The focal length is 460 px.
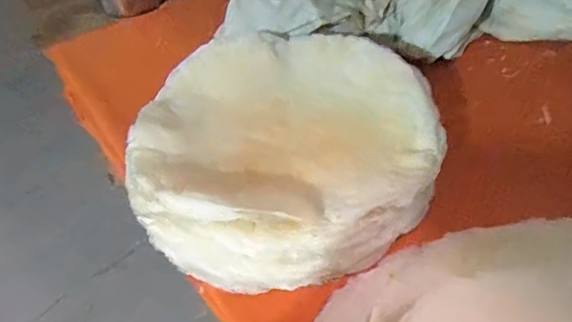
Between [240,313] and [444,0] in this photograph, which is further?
[444,0]

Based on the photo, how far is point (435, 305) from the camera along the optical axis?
1.327ft

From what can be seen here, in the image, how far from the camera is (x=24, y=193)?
1301 millimetres

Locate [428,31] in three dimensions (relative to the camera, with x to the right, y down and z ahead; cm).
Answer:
(22.7, -20.4, 73.3)

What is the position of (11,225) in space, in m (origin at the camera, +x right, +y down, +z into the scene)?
(-0.768, 0.182, 1.303)

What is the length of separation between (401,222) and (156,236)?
27.3cm

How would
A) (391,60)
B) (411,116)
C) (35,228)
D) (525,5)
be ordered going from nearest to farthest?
(411,116) → (391,60) → (525,5) → (35,228)

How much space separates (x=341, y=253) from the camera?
0.451 meters

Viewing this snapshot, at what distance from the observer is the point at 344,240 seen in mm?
440

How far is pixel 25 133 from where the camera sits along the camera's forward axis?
1.218 meters

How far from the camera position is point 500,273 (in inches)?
17.36

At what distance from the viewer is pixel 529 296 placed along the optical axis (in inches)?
16.71

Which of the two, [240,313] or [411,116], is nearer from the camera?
[240,313]

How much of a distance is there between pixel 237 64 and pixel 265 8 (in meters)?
0.128

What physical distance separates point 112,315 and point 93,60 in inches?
24.32

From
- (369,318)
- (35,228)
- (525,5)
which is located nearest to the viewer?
(369,318)

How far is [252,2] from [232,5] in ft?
0.109

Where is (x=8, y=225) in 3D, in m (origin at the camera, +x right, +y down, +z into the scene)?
(-0.771, 0.181, 1.297)

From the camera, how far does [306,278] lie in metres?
0.472

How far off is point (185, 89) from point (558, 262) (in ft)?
1.606

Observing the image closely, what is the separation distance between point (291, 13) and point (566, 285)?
0.530m

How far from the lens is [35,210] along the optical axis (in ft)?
4.450

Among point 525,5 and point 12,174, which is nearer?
point 525,5
